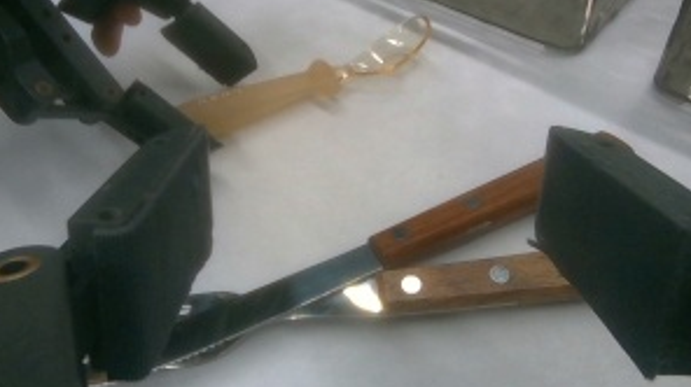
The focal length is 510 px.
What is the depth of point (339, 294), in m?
0.158
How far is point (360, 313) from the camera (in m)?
0.155
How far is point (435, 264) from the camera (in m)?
0.171
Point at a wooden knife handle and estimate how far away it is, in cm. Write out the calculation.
Position in the image: (517, 278)
Endpoints: (474, 263), (479, 307)
Span in the image = sqrt((479 - 474)**2 + (307 - 263)**2) = 44 px
Physical span ~ 1.3 cm
Distance from the camera = focal length * physical span / span in the image = 510 * 1.3 / 44 = 15.1 cm
